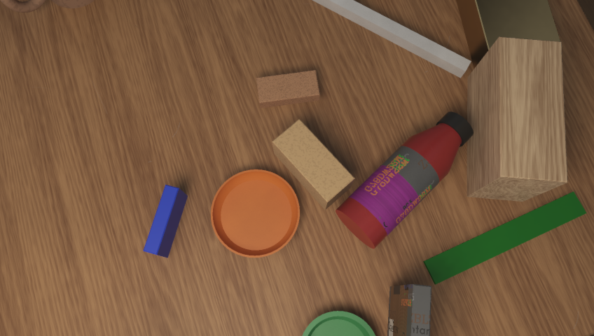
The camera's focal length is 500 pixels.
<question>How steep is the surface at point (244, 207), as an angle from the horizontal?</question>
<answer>About 0°.</answer>
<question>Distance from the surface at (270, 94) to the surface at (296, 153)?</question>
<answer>About 7 cm.</answer>
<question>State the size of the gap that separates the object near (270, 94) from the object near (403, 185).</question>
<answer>About 9 cm.</answer>
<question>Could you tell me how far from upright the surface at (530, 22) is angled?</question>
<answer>About 90°.</answer>
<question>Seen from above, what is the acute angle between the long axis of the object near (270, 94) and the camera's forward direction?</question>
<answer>About 83°.</answer>
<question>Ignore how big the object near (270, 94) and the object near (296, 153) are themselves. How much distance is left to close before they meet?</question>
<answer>About 3 cm.</answer>
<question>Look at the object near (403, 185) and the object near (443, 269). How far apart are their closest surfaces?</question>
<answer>About 4 cm.</answer>
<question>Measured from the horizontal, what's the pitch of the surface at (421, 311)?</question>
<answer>About 0°.</answer>
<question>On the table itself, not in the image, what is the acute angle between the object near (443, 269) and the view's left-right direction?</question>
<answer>About 24°.</answer>
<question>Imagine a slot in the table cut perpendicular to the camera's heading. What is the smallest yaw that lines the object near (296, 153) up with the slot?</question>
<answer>About 49°.</answer>
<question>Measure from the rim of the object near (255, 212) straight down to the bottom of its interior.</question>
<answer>About 1 cm.</answer>
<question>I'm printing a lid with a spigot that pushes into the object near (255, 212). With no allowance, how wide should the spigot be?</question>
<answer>About 7 cm.</answer>
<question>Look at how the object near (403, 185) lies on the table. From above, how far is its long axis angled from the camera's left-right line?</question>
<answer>About 44°.</answer>
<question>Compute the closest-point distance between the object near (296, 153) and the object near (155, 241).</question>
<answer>About 9 cm.</answer>
